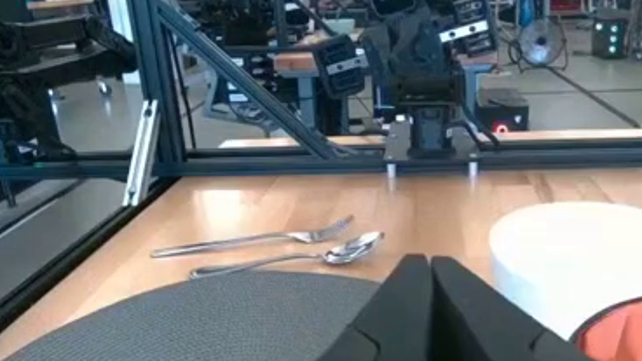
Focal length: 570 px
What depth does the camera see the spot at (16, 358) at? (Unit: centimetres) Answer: It's about 43.8 centimetres away.
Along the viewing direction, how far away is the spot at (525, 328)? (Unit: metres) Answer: The camera is 0.073 metres from the spot at (525, 328).
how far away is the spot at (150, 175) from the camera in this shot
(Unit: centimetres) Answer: Looks like 80.7 centimetres.
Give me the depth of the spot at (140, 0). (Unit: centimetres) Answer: 75.2 centimetres, roughly.
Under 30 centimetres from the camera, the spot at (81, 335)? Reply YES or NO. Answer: NO
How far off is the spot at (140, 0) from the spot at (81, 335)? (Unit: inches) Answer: 18.1 inches
